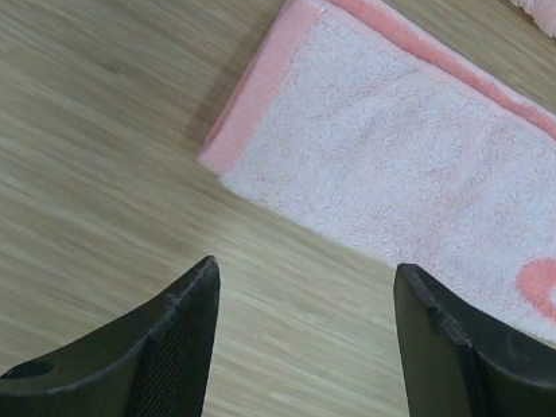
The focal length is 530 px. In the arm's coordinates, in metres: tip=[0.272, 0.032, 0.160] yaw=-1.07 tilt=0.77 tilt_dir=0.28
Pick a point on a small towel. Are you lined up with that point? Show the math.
Small towel: at (358, 129)
Going straight down, the gripper lands at: (257, 204)
Error right in the image ≈ 0.057 m
Error up in the image ≈ 0.040 m
Image right, in the arm's axes = (cos(yaw), sin(yaw)) = (cos(-1.07), sin(-1.07)) = (0.480, -0.877)
Image up, in the arm's axes = (-sin(yaw), cos(yaw)) = (0.877, 0.480)
Move = error right · image right + error up · image up = 0.057 · (0.480, -0.877) + 0.040 · (0.877, 0.480) = (0.062, -0.031) m
Target = tip + move = (0.272, 0.032) + (0.062, -0.031) = (0.334, 0.001) m
Length of the move = √(0.062² + (-0.031)²) = 0.069 m
Lined up (within 0.02 m)? 0.069 ≥ 0.02, so no
